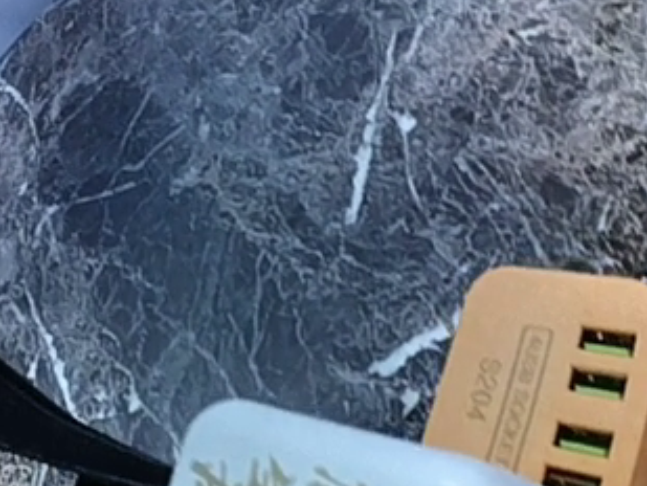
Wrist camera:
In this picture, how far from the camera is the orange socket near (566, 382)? about 145 millimeters
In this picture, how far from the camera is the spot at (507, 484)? about 84 millimeters
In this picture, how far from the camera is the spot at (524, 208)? about 207 millimeters
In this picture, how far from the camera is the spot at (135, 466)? about 140 millimeters
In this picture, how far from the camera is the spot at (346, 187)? about 247 millimeters
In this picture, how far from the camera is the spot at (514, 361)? about 153 millimeters
